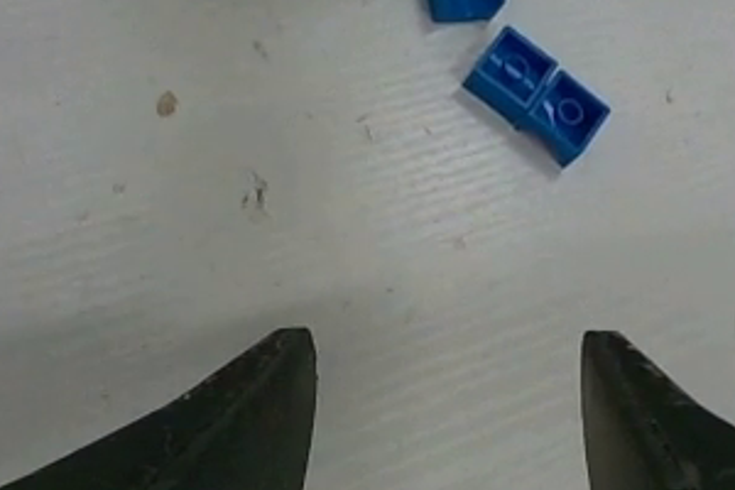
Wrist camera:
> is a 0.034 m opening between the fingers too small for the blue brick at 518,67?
nope
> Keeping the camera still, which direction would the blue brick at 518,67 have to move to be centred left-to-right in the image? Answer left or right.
left
